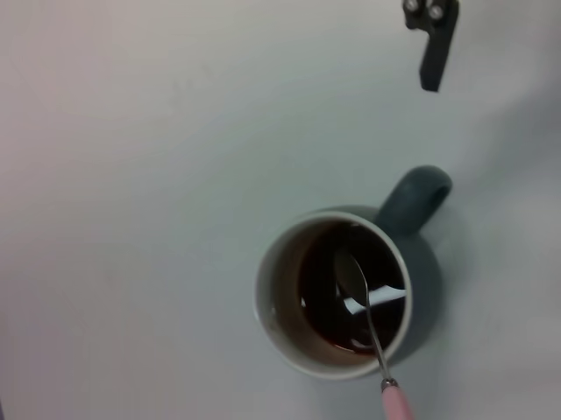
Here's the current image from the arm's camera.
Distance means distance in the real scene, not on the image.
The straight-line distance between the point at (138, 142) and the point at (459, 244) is 0.239 m.
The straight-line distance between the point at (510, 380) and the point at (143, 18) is 0.350 m.
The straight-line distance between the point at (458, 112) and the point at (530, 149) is 0.045 m.
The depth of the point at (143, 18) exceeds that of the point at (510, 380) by 0.114 m.
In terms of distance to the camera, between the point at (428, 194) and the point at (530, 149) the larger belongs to the point at (530, 149).
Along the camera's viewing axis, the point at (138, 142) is 0.402 m out.
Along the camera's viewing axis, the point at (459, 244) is 0.309 m out.
